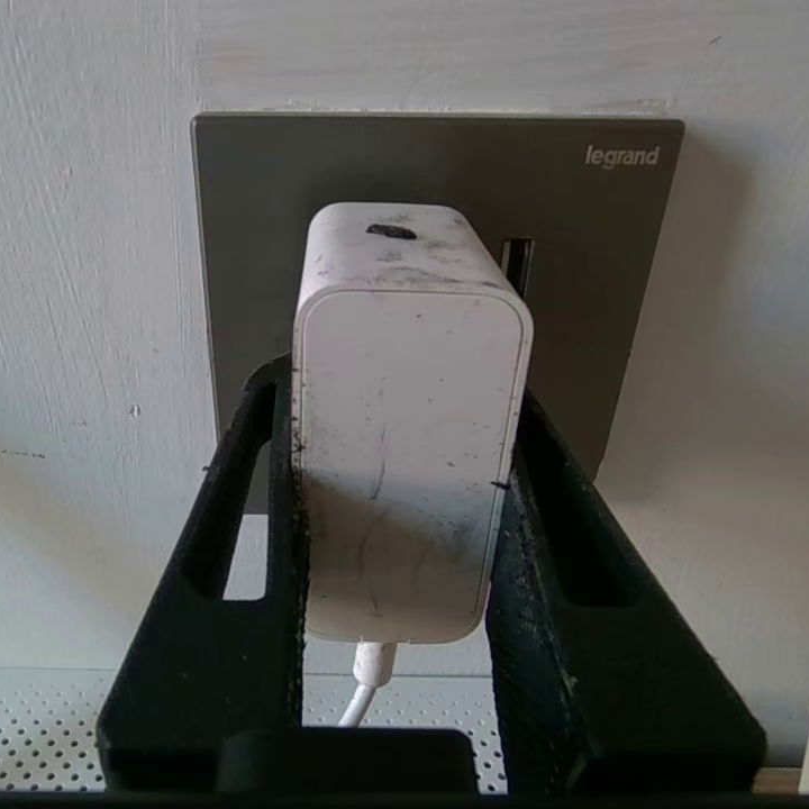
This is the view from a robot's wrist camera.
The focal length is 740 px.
- To crop the dark grey wall socket out of the photo while keeping the white adapter, which edge should you trim from: top or bottom?
- top
- With focus locked on the dark grey wall socket, does the white adapter sit behind the focus or in front of the focus?
- in front of the focus
- Cutting a strip off one side of this photo to lose the dark grey wall socket but keep the white adapter, which side should I cut, right or left?
- right
- Suppose the picture is spun 180°: on which side of the white adapter does the dark grey wall socket land, left or right?
- left
- Which of the white adapter or the dark grey wall socket survives longer if the picture is cropped downward from its top?
- the white adapter
- If the white adapter and the dark grey wall socket were lined up directly in front of the lens without changing how far each is from it, which would stay fully visible, the white adapter or the dark grey wall socket?
- the white adapter
